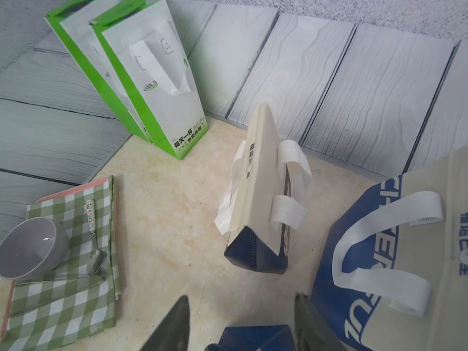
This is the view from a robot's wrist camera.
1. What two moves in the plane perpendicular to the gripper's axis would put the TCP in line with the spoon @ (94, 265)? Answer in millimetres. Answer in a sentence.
Move the gripper 303 millimeters to the left and 219 millimeters down.
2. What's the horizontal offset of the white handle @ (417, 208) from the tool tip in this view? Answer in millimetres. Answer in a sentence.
The lateral move that lines the hand up with the white handle @ (417, 208) is 175 millimeters to the right.
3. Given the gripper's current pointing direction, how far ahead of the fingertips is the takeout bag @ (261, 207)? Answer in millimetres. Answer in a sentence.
The approach-axis offset between the TCP and the takeout bag @ (261, 207) is 83 millimeters.
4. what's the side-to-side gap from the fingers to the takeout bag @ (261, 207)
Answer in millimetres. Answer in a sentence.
The lateral move that lines the hand up with the takeout bag @ (261, 207) is 14 millimeters to the right.
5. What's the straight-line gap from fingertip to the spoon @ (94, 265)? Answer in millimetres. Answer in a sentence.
The separation between the fingertips and the spoon @ (94, 265) measures 435 millimeters.
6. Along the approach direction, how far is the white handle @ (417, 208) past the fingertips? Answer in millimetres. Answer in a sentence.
The forward offset of the white handle @ (417, 208) from the gripper's fingertips along the gripper's pointing direction is 108 millimeters.
